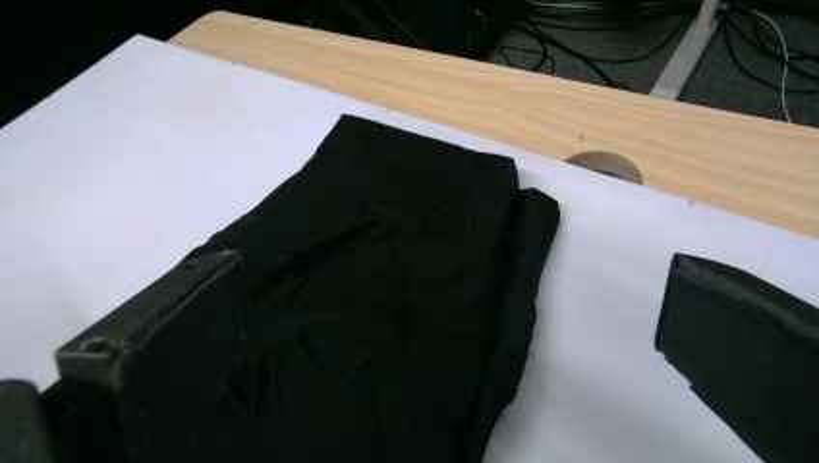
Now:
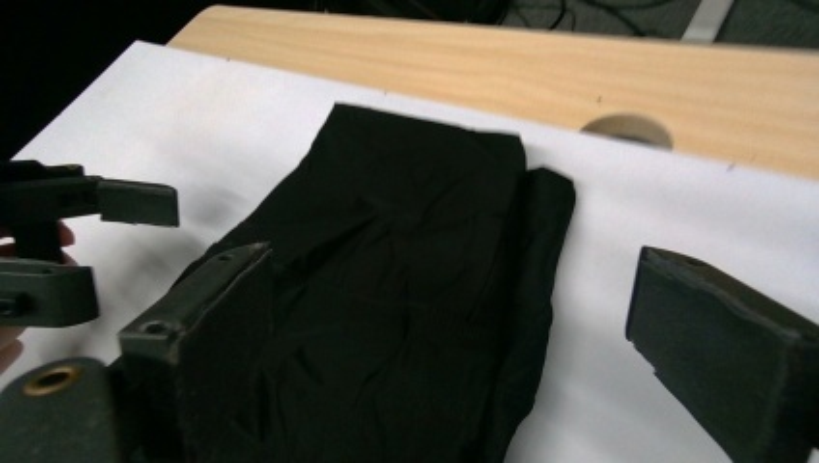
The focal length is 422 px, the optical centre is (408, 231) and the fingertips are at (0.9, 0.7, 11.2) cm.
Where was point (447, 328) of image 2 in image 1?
[444, 321]
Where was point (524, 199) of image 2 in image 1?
[515, 215]
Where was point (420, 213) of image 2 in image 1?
[420, 219]
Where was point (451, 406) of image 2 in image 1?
[443, 389]
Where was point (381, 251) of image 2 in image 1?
[383, 251]
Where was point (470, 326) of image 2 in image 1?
[464, 320]
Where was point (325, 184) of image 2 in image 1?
[329, 187]
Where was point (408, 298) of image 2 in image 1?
[408, 293]
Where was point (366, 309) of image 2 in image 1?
[366, 301]
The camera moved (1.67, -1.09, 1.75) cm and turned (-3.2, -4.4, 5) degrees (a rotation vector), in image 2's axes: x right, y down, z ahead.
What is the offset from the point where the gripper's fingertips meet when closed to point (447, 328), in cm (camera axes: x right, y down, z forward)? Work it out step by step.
Same point in image 1: (444, 321)
Lens distortion: small
With the camera's turn undone = (444, 321) rotated by (3.2, 4.4, -5) degrees = (483, 293)
Parallax in x = 483 - 447 = 36 px
Pixels from centre = 483 - 408 = 75 px
Depth = (focal length * move right - pixels from centre * move ahead) / parallax = (422 * 1.67 - 75 * 1.75) / 36 = (704.74 - 131.25) / 36 = 573.49 / 36 = 15.9 cm
Right of the camera = (x - centre x) * depth / focal length = (447 - 408) * 15.9 / 422 = 1.5 cm
Down from the camera = (y - centre y) * depth / focal length = (328 - 231) * 15.9 / 422 = 3.7 cm
From the fingertips = (right, down, depth) - fingertips = (1.5, 3.7, 15.9) - (0.9, 0.7, 11.2) = (0.6, 3.0, 4.7) cm
Between the fingers? no
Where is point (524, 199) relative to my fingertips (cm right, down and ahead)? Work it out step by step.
Same point in image 1: (515, 215)
Lens distortion: small
With the camera's turn undone = (515, 215) rotated by (3.2, 4.4, -5) degrees = (548, 180)
Parallax in x = 548 - 524 = 24 px
Pixels from centre = 548 - 408 = 140 px
Depth = (focal length * move right - pixels from centre * move ahead) / parallax = (422 * 1.67 - 140 * 1.75) / 24 = (704.74 - 245) / 24 = 459.74 / 24 = 19.2 cm
Right of the camera = (x - centre x) * depth / focal length = (524 - 408) * 19.2 / 422 = 5.3 cm
Down from the camera = (y - centre y) * depth / focal length = (199 - 231) * 19.2 / 422 = -1.5 cm
From the fingertips = (right, down, depth) - fingertips = (5.3, -1.5, 19.2) - (0.9, 0.7, 11.2) = (4.4, -2.2, 8.0) cm
Between the fingers? no
